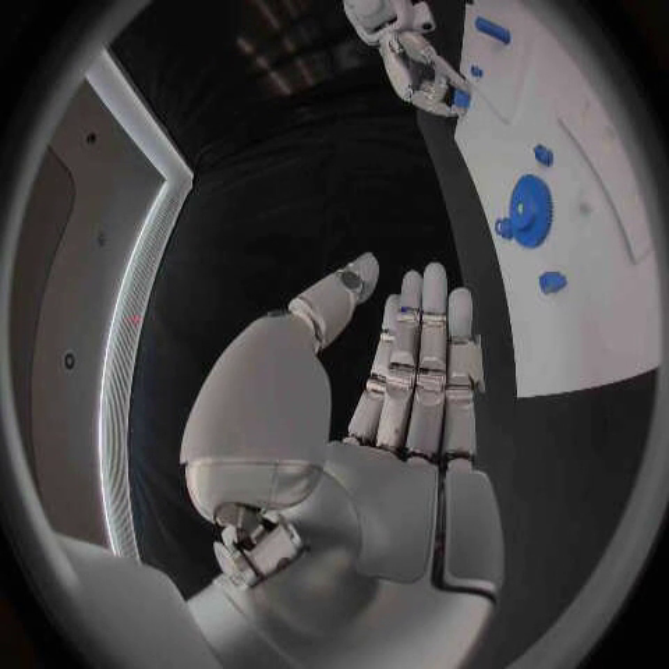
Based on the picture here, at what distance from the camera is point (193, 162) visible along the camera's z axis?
1165 mm

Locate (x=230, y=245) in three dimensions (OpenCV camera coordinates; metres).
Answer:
(-0.611, -0.405, 0.949)

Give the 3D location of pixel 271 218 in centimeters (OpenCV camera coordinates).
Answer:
(-35.9, -50.5, 92.7)

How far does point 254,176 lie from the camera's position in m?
1.069

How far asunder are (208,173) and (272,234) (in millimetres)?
1205

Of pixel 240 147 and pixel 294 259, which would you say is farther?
pixel 240 147

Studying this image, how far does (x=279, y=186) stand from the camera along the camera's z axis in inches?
38.49

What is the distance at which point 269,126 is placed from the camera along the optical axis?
3.590ft

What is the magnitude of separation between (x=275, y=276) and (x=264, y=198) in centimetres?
49.0

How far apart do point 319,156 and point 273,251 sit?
22.83 inches

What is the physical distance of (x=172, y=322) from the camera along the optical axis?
3.000 feet

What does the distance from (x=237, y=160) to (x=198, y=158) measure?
1.483 ft

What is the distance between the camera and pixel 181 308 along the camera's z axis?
3.030 ft

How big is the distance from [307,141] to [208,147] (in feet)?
3.076

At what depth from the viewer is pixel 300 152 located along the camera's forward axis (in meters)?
1.018

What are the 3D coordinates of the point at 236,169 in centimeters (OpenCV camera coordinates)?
(-78.9, -103.1, 115.3)

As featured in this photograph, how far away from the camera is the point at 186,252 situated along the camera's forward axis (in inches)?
41.13

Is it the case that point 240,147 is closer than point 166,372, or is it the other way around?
point 166,372

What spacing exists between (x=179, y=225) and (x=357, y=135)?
1501 mm

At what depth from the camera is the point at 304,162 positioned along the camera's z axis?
3.216 ft
